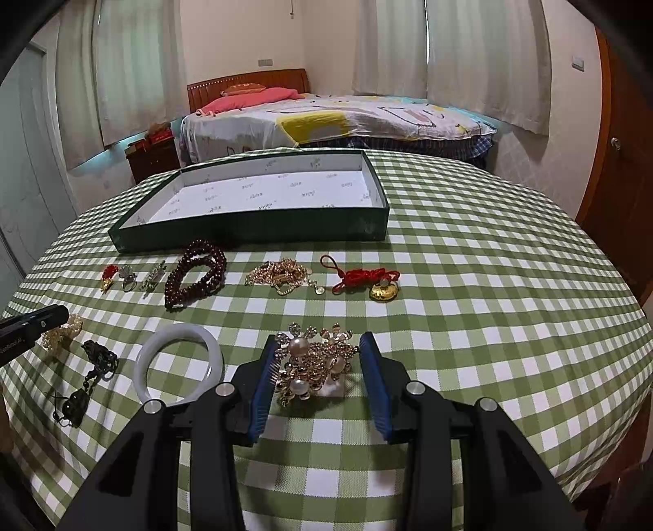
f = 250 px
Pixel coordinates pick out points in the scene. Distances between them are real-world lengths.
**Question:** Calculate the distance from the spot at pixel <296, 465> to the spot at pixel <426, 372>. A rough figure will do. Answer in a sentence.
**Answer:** Measured point to point, the spot at pixel <296, 465> and the spot at pixel <426, 372> are 90 millimeters apart.

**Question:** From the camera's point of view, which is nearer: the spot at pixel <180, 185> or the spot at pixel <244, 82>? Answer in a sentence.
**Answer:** Between the spot at pixel <180, 185> and the spot at pixel <244, 82>, the one that comes first in depth is the spot at pixel <180, 185>.

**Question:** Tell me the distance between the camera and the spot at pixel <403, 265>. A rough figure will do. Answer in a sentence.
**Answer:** In camera coordinates, the spot at pixel <403, 265> has a depth of 204 millimeters.

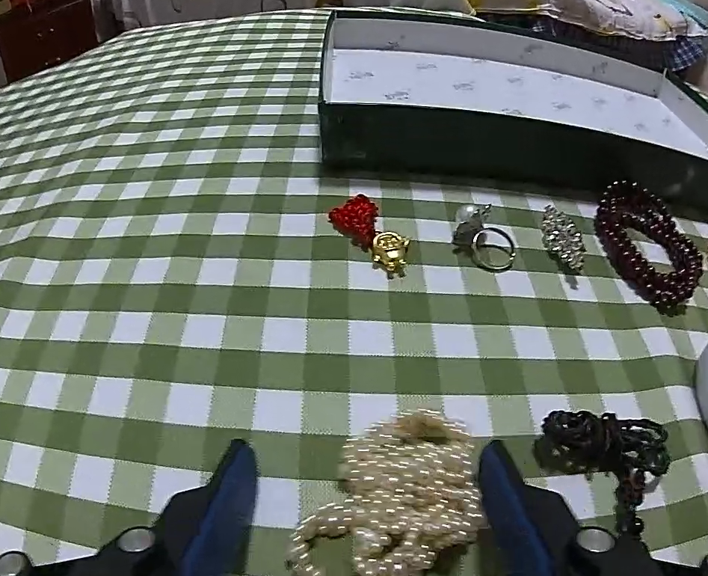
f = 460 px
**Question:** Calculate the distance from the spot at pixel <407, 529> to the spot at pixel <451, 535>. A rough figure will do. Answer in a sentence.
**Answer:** Measured point to point, the spot at pixel <407, 529> and the spot at pixel <451, 535> are 12 millimeters apart.

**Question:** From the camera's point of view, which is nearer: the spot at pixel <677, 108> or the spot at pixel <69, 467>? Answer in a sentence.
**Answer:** Between the spot at pixel <677, 108> and the spot at pixel <69, 467>, the one that comes first in depth is the spot at pixel <69, 467>.

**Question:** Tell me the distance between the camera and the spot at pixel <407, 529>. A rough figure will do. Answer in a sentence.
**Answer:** In camera coordinates, the spot at pixel <407, 529> has a depth of 102 millimeters.

